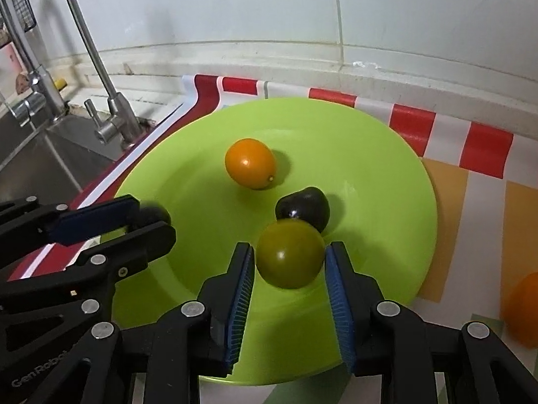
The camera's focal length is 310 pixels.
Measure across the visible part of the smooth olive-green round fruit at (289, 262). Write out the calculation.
Physical size ≈ 2.8 cm
Edge pixels: (289, 219), (289, 288)
Size in pixels = 288 − 219 = 69 px
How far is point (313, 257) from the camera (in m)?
0.116
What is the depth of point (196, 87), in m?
0.318
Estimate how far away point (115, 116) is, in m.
0.291
